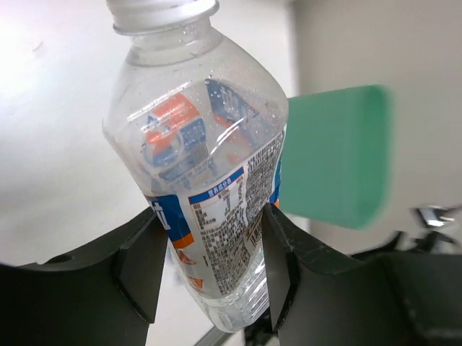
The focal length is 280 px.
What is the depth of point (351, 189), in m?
0.36
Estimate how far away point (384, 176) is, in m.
0.52
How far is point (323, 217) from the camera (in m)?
0.41
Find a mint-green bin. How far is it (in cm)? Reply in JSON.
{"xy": [336, 154], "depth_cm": 36.6}
